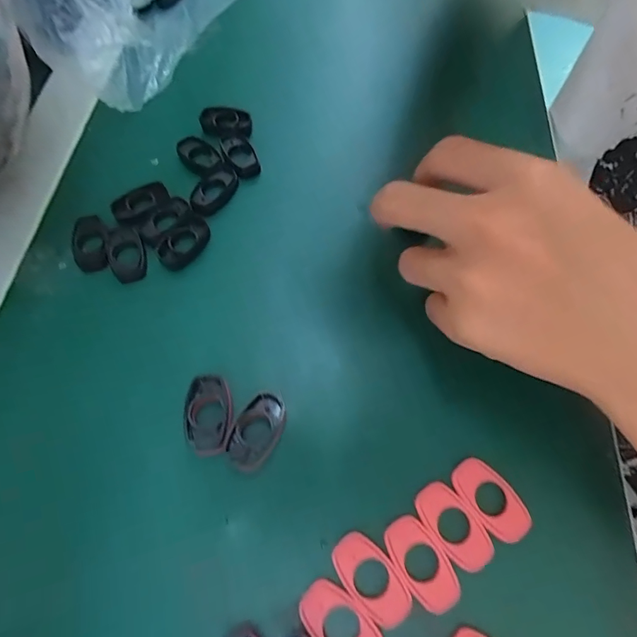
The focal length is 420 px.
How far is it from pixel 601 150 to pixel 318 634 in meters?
0.30

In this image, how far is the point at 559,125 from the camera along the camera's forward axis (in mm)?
269

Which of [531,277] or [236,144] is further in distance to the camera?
[236,144]

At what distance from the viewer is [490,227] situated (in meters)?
0.14

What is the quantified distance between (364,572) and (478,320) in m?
0.10

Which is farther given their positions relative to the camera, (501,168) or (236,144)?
(236,144)

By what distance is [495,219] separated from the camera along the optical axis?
0.14 m

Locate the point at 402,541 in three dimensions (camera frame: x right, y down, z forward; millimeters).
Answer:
(32, 85, 160)

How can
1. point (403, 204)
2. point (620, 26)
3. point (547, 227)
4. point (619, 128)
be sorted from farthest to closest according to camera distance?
point (619, 128) > point (620, 26) > point (403, 204) > point (547, 227)

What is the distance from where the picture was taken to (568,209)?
0.458 ft

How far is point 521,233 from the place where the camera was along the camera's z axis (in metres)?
0.14

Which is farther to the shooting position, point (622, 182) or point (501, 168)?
point (622, 182)

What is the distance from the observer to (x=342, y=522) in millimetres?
285

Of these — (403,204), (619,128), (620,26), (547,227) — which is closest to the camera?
(547,227)

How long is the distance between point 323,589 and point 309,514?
0.14m

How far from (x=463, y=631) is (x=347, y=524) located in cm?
14.0

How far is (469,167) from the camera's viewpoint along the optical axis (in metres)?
0.16

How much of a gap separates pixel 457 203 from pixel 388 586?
0.14 metres

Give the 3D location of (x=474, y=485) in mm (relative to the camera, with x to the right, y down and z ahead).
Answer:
(63, 68, 169)

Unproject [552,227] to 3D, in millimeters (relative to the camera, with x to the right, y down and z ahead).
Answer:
(78, -30, 140)

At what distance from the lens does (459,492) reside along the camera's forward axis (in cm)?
16.8

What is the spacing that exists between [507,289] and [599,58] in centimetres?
18.7

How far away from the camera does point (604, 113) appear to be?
24.5cm
